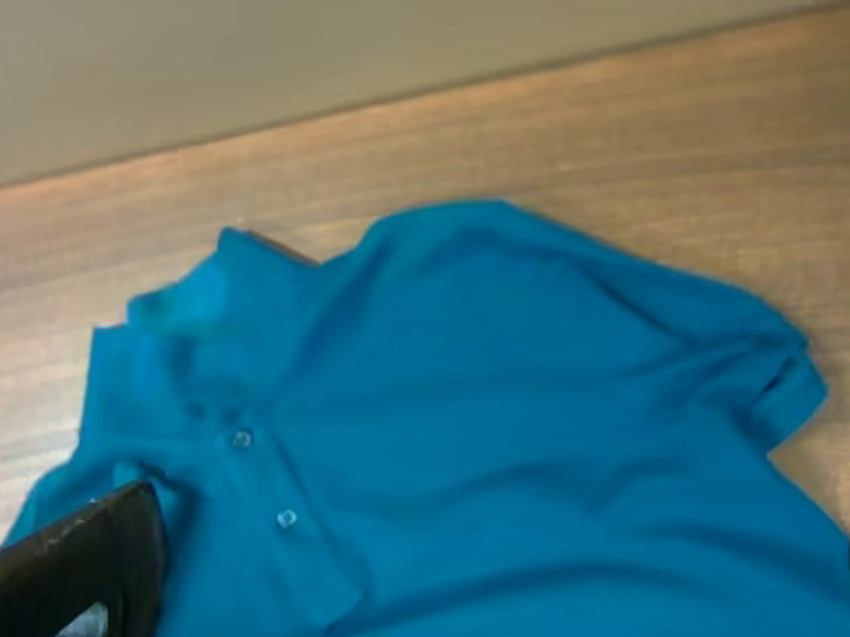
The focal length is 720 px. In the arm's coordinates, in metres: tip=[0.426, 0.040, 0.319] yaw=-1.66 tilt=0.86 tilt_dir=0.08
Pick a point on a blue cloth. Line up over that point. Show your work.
Blue cloth: pixel (450, 424)
Going straight down, the gripper lands at: (640, 560)
Offset right in the picture ≈ -0.110 m
Offset up in the picture ≈ 0.075 m
Picture right, in the arm's axes = (cos(yaw), sin(yaw)) = (cos(-1.66), sin(-1.66)) = (-0.089, -0.996)
Picture up, in the arm's axes = (-sin(yaw), cos(yaw)) = (0.996, -0.089)
Move = offset right * picture right + offset up * picture up = -0.110 * (-0.089, -0.996) + 0.075 * (0.996, -0.089) = (0.084, 0.103) m
Target = tip + move = (0.426, 0.040) + (0.084, 0.103) = (0.510, 0.143) m
Length of the move = sqrt(0.084^2 + 0.103^2) = 0.133 m
Lined up before moving (within 0.02 m)? 0.133 >= 0.02, so no
